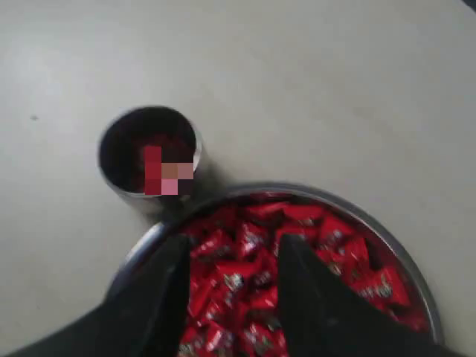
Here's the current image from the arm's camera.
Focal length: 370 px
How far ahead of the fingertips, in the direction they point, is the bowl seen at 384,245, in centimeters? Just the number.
12.9
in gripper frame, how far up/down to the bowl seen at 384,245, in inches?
3.1 down
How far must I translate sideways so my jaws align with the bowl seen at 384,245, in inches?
4.3 right
